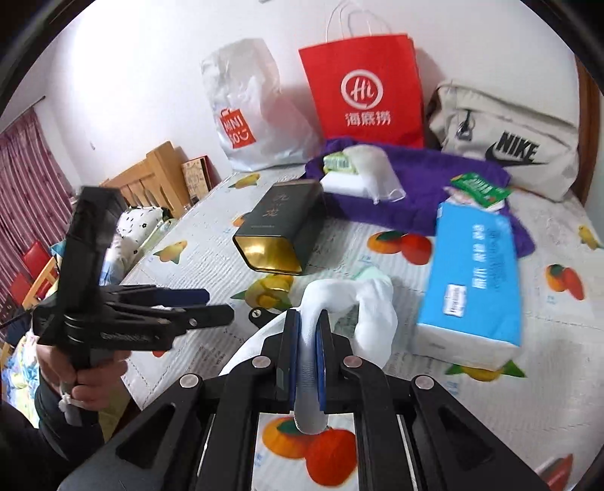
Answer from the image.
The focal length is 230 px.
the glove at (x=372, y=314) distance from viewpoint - 0.125 m
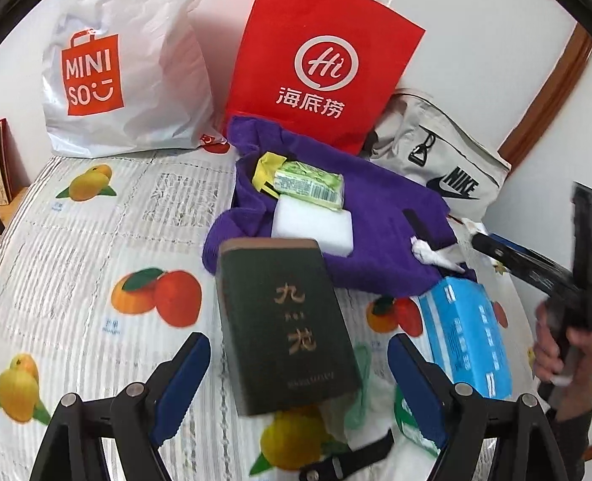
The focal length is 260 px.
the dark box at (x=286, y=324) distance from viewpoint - 0.153 m
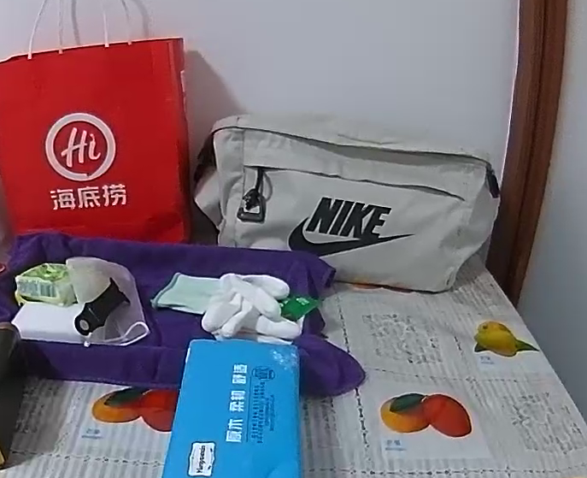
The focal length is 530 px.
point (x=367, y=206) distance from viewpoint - 0.605 m
